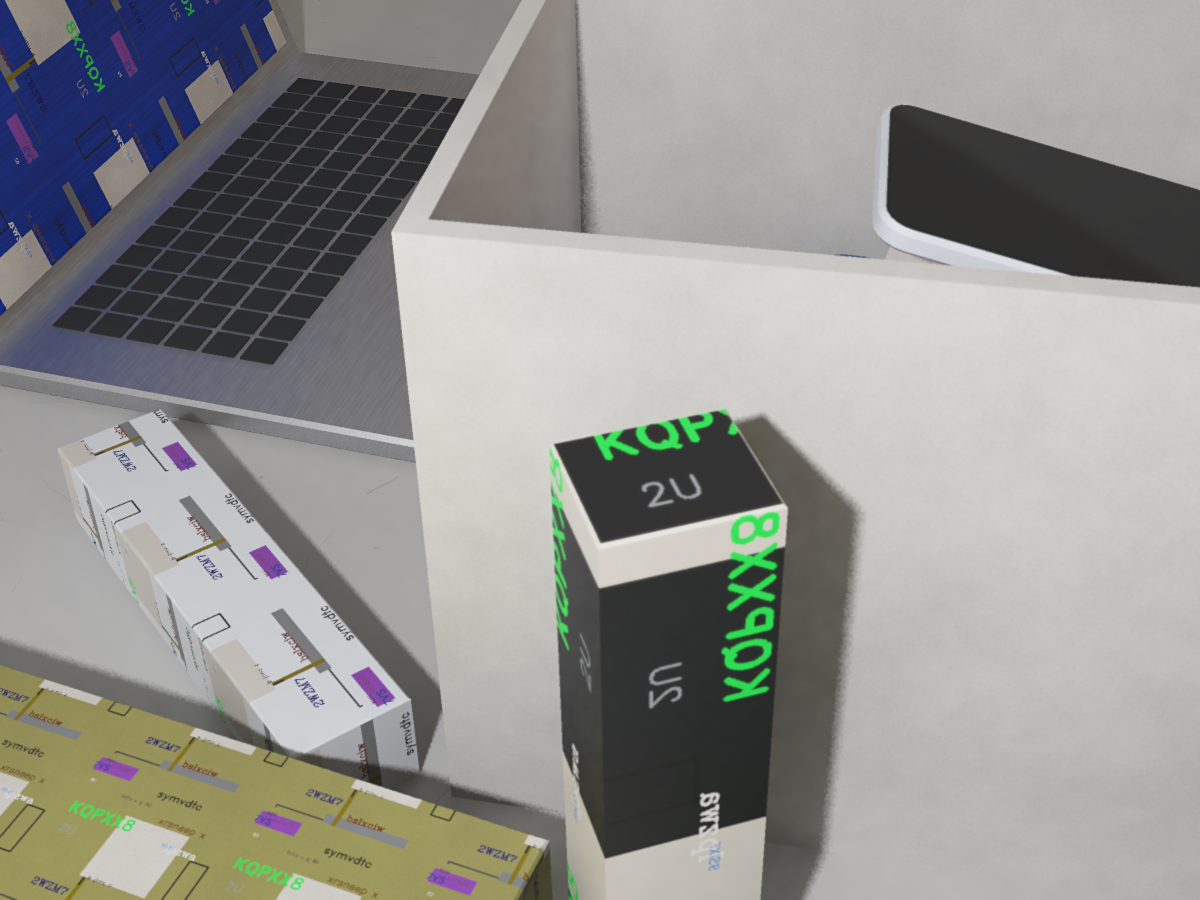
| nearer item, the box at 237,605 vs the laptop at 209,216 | the box |
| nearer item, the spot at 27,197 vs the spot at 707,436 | the spot at 707,436 |
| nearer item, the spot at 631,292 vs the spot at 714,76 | the spot at 631,292 |
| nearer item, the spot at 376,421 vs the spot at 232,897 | the spot at 232,897 |
